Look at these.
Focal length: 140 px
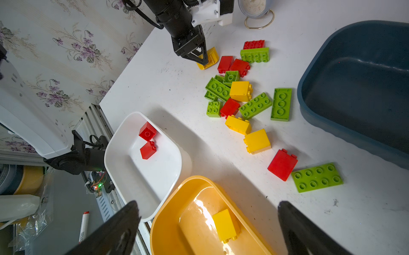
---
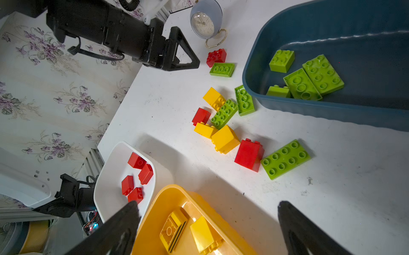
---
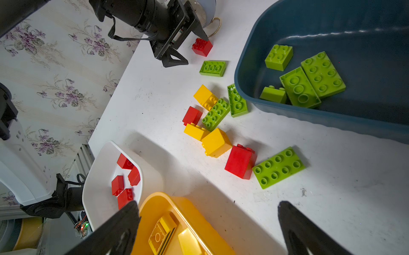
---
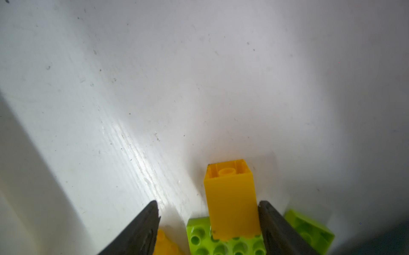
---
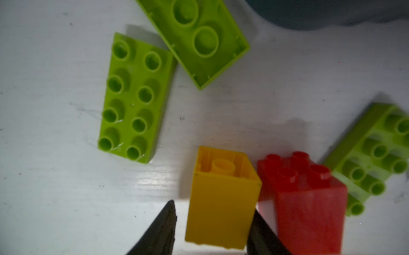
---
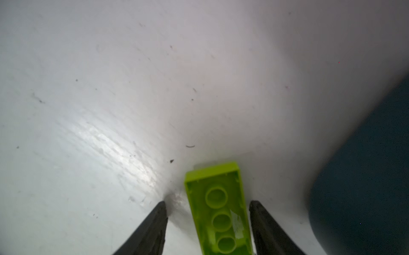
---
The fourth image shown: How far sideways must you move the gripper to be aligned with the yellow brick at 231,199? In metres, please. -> 0.017m right.
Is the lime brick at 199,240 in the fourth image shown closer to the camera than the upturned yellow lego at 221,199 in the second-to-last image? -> Nope.
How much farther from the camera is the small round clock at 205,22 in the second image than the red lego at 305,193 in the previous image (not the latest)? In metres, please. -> 0.319m.
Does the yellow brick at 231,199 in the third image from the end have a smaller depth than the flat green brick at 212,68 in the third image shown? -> Yep.
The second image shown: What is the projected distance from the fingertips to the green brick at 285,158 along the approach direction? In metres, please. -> 0.110m.
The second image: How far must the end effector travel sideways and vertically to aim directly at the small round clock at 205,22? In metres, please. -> 0.002m left, 0.149m up.
